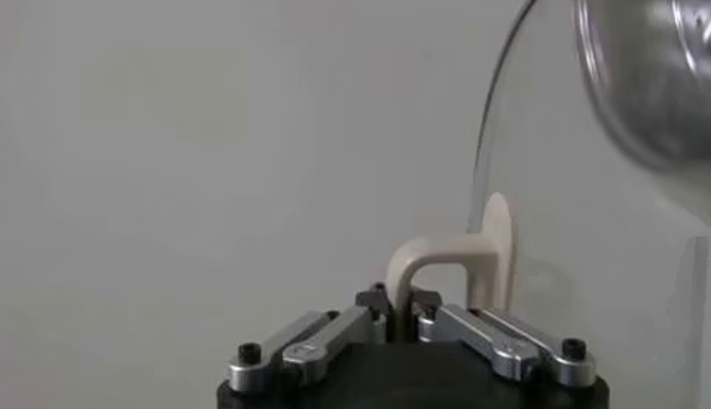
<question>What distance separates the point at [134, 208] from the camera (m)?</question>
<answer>That's 0.638 m.</answer>
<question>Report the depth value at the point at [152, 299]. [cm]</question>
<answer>It's about 67.0 cm away.</answer>
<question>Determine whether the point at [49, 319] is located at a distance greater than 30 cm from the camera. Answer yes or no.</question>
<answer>yes</answer>
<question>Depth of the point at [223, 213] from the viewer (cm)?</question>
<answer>62.7 cm, roughly.</answer>
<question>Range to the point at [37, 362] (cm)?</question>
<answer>It's 71.4 cm away.</answer>
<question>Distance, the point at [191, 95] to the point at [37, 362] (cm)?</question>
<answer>Straight line: 45.3 cm.</answer>
